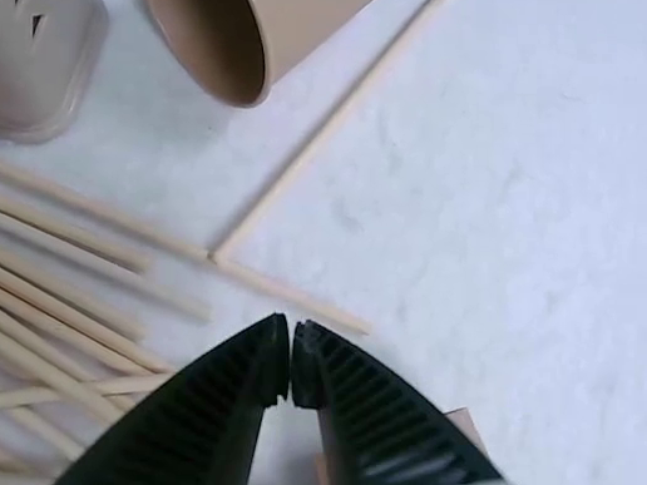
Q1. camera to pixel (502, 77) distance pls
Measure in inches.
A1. 10.2 in

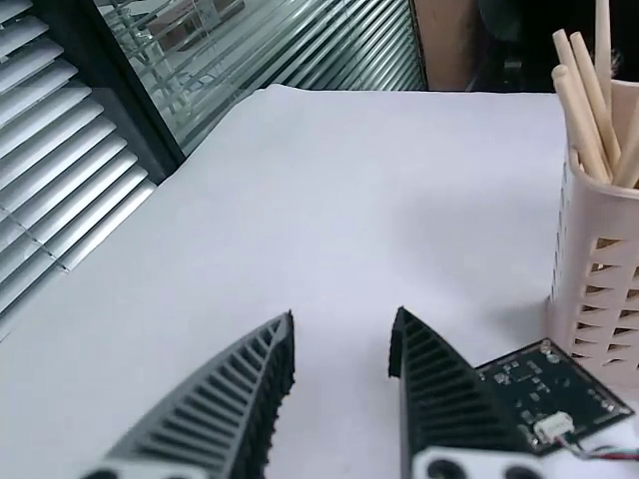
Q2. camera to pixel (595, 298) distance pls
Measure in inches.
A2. 7.8 in

